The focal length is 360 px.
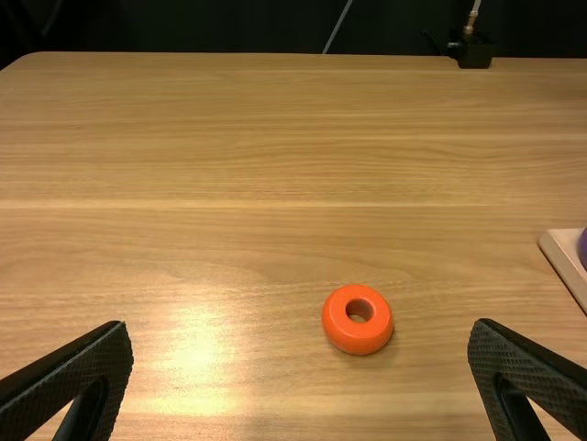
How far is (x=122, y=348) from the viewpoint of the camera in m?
0.08

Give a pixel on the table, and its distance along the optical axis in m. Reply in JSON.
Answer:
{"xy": [276, 239], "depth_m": 0.281}

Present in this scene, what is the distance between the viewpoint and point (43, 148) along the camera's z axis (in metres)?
0.37

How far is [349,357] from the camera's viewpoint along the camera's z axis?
0.21 m

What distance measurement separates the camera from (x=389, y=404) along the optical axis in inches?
7.66

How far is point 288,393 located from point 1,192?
30.8cm

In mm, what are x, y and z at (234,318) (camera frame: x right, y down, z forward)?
(-40, 64, 231)

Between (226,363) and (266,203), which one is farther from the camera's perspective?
(266,203)

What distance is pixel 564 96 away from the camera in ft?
1.55

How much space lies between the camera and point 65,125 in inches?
15.72

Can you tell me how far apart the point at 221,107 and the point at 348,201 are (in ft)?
0.71

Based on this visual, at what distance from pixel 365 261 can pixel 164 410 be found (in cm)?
16.0

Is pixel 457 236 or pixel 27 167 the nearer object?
pixel 457 236

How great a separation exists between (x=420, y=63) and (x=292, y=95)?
225mm

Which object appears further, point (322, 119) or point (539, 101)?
point (539, 101)

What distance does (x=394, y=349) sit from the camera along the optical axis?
0.714 feet

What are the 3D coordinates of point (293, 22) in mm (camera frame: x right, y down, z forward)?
(-4, -305, 555)

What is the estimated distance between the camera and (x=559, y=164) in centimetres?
36.0
